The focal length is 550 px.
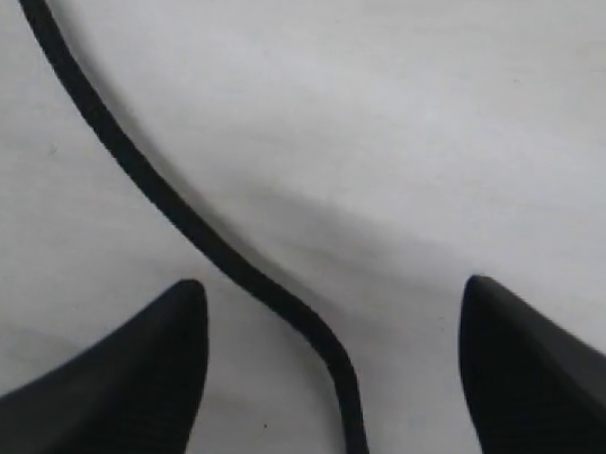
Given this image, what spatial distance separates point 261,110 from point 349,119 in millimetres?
27

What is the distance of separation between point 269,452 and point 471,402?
0.085 m

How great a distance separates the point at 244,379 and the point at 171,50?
10.2cm

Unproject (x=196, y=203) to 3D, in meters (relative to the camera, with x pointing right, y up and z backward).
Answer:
(-0.032, 0.007, -0.169)

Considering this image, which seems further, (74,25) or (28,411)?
(74,25)

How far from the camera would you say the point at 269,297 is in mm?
170

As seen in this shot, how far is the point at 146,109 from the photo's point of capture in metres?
0.165

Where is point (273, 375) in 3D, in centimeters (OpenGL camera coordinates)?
(-0.9, -4.6, -17.6)

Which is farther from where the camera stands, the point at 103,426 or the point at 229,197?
the point at 229,197

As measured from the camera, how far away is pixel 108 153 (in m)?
0.166

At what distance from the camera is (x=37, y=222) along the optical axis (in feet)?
0.549

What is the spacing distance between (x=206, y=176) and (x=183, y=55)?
0.036m

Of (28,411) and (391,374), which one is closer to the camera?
(28,411)

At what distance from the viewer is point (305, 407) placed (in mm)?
177

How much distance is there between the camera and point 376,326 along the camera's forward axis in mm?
175

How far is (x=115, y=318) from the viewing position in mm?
172

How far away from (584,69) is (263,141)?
0.102 meters

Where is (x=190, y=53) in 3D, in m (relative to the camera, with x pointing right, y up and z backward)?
(-0.033, 0.052, -0.163)

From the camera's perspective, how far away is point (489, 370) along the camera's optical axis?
0.341 feet

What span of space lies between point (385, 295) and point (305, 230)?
1.27 inches

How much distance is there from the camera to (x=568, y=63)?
0.168 m
